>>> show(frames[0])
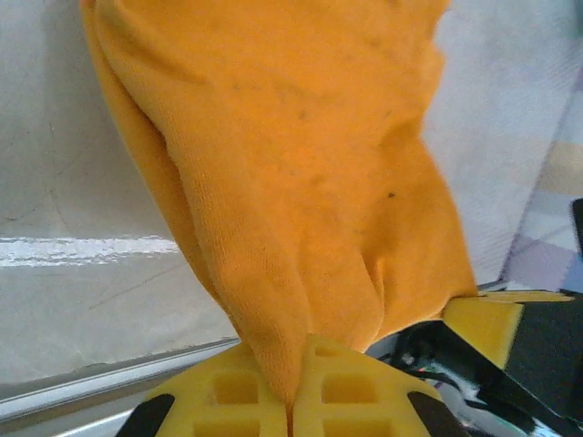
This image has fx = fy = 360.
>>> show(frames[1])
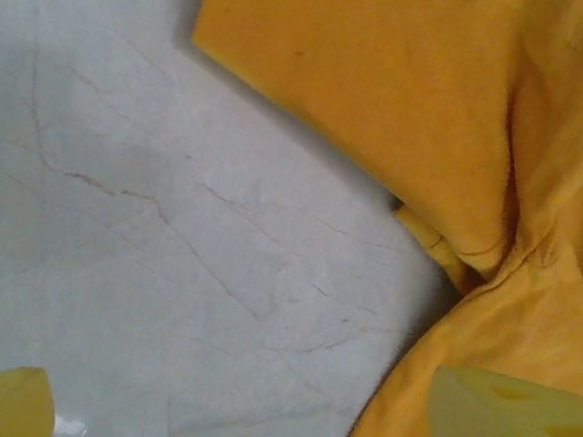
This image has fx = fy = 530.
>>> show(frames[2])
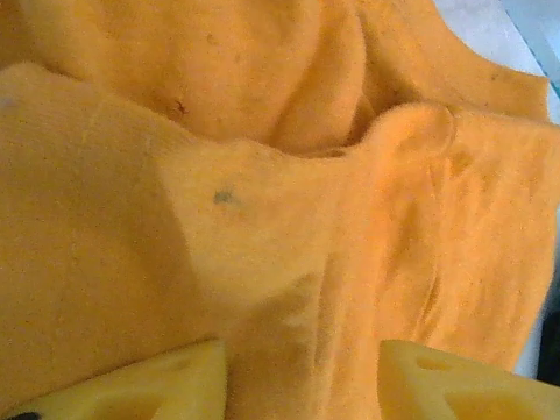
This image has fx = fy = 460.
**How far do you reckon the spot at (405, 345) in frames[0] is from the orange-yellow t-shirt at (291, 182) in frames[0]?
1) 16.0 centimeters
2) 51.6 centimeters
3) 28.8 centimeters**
3

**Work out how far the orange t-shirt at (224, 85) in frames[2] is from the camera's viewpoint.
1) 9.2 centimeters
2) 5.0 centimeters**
1

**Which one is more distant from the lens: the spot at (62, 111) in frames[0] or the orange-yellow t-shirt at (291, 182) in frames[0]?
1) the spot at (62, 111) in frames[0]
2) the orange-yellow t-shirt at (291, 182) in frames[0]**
2

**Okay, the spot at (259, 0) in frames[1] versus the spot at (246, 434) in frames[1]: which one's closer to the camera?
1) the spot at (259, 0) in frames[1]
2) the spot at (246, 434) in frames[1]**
1

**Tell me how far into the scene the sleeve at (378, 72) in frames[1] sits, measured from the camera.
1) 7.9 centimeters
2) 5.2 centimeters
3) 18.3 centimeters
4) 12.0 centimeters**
3

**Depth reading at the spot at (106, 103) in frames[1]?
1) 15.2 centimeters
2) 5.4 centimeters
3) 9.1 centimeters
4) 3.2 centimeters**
1

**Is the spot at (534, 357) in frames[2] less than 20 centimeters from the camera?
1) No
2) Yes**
1

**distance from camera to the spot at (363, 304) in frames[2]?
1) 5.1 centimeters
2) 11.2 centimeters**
2

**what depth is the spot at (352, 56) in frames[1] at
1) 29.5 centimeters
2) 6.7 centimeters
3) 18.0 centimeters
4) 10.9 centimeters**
3

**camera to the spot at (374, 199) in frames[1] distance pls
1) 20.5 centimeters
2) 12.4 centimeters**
1

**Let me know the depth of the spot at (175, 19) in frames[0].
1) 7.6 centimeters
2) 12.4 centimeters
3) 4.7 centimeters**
2

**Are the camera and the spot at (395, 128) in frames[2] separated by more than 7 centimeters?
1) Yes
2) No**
1

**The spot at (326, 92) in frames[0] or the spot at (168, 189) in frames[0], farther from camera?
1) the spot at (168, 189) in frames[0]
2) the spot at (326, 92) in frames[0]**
2

